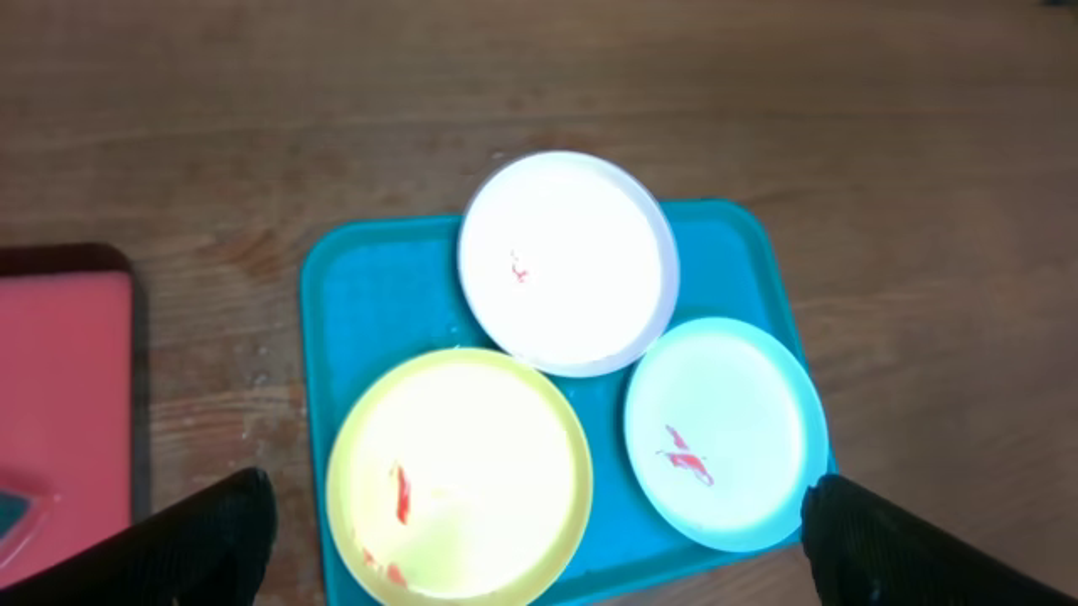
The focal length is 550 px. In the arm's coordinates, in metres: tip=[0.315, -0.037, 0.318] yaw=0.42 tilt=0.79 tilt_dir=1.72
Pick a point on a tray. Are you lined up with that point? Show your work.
Tray: at (383, 310)
Going straight down, the gripper lands at: (422, 478)
Offset right in the image ≈ -0.038 m
Offset up in the image ≈ 0.122 m
Image right, in the arm's axes = (cos(yaw), sin(yaw)) = (cos(0.42), sin(0.42)) = (0.913, 0.408)
Image up, in the arm's axes = (-sin(yaw), cos(yaw)) = (-0.408, 0.913)
Move = offset right × image right + offset up × image up = -0.038 × (0.913, 0.408) + 0.122 × (-0.408, 0.913) = (-0.084, 0.096) m
Goal = tip + move = (0.315, -0.037) + (-0.084, 0.096) = (0.231, 0.059) m
Distance to move = √((-0.084)² + 0.096²) = 0.128 m
Lined up (within 0.02 m)? 0.128 ≥ 0.02, so no
